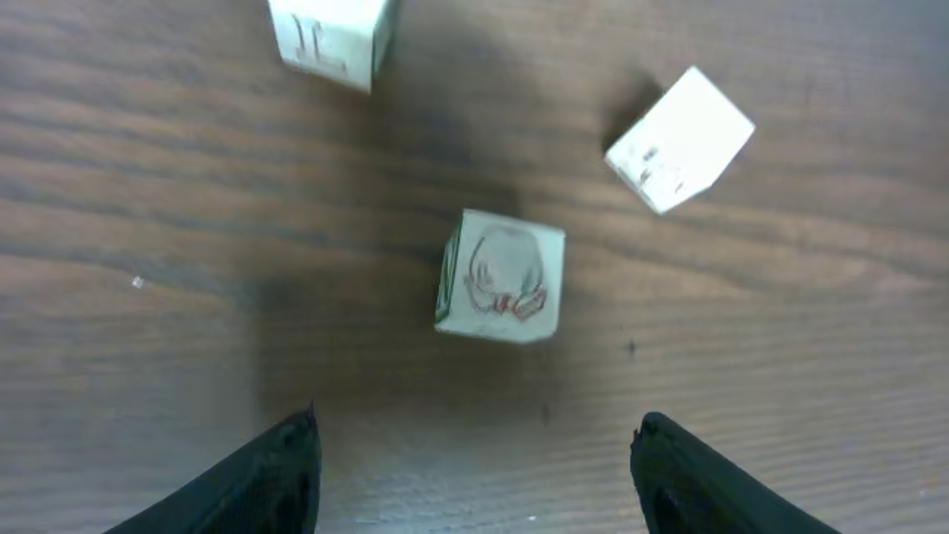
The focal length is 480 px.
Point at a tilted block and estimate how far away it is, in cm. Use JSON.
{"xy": [681, 137], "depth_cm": 15.4}
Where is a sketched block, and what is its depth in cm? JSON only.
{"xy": [503, 278], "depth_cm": 12.9}
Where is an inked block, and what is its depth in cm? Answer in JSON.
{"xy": [334, 37], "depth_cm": 14.2}
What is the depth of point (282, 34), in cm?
14.6
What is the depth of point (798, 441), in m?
0.176
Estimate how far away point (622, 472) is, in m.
0.157
